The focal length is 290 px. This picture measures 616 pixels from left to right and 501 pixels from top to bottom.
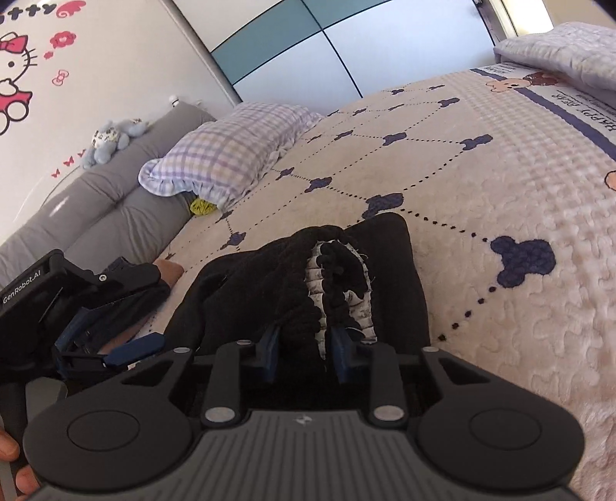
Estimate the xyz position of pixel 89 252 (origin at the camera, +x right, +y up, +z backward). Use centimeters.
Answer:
(-59.6, 2.6, -63.4)

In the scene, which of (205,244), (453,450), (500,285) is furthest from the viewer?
(205,244)

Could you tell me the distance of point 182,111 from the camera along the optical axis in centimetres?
109.2

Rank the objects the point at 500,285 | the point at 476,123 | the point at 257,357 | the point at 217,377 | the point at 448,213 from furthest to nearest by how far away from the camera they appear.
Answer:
the point at 476,123 → the point at 448,213 → the point at 500,285 → the point at 257,357 → the point at 217,377

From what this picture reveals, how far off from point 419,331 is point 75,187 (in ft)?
3.30

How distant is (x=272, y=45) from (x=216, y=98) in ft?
1.59

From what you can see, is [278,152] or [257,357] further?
[278,152]

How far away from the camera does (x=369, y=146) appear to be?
23.00 inches

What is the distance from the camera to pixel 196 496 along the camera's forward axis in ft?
0.11

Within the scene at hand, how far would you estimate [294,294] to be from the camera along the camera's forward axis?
0.13 metres

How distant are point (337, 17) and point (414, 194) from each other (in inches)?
56.57

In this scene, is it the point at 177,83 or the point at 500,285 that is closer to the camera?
the point at 500,285

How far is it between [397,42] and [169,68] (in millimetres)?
1263

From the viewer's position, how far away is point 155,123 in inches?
38.66

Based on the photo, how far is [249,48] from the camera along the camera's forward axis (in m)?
1.37

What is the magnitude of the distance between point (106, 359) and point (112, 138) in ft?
3.15

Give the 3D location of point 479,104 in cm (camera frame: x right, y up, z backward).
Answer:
(37.7, 33.8, -46.3)

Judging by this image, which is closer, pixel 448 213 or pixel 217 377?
pixel 217 377

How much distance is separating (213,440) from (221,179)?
2.639 ft

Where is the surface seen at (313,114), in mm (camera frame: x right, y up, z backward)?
(41, 636, -1125)

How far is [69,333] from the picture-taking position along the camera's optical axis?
0.35 meters

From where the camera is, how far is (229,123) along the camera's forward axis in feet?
2.87

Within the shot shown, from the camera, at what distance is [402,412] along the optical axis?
0.06 metres
